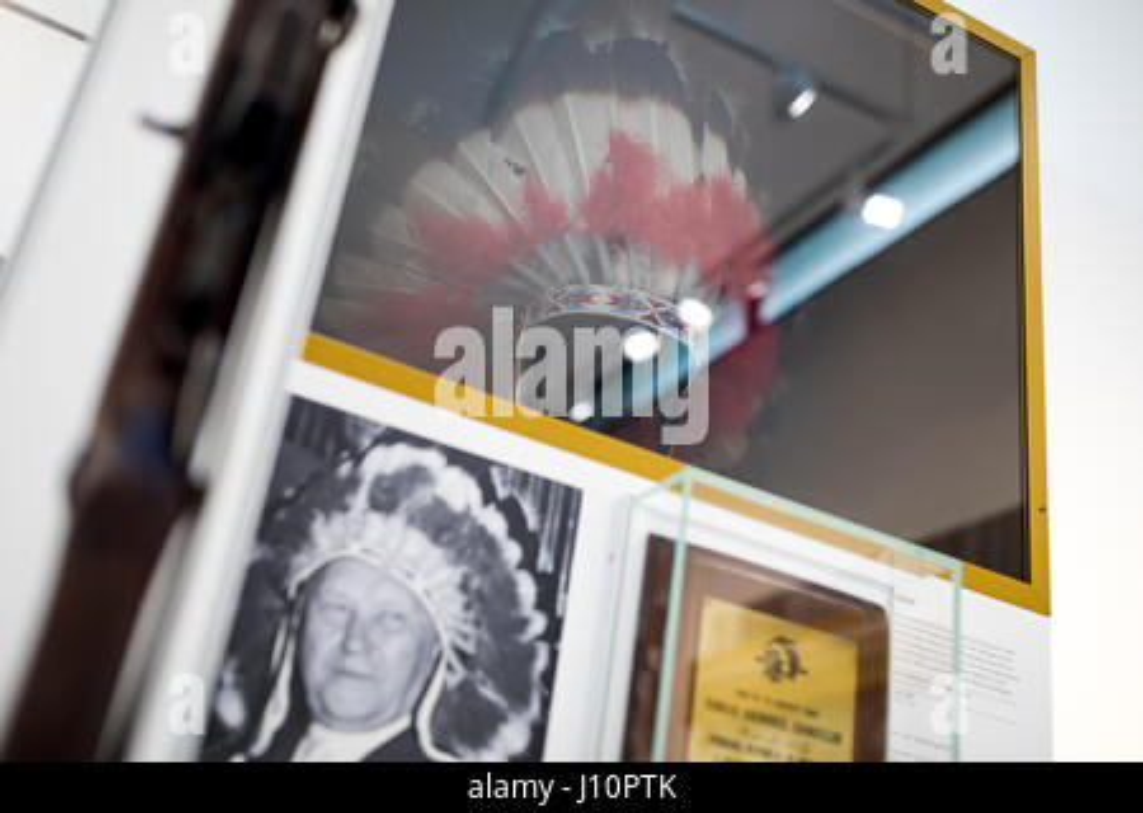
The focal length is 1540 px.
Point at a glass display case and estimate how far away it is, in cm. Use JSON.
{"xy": [778, 636], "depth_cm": 125.0}
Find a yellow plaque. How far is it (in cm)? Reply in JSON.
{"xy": [770, 689], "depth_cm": 123.1}
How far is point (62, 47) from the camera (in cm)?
127.8
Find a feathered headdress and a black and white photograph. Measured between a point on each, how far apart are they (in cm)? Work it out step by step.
Feathered headdress: at (567, 209), depth ≈ 143.5 cm
Black and white photograph: at (394, 603), depth ≈ 121.2 cm
Gap in the image plane ≈ 36.5 cm
Depth gap = 143.5 − 121.2 = 22.3 cm
Straight-line distance = √(gap in the image plane² + depth gap²) = √(36.5² + 22.3²) = 42.8 cm
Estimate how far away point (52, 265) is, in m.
1.149
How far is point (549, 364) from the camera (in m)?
1.374
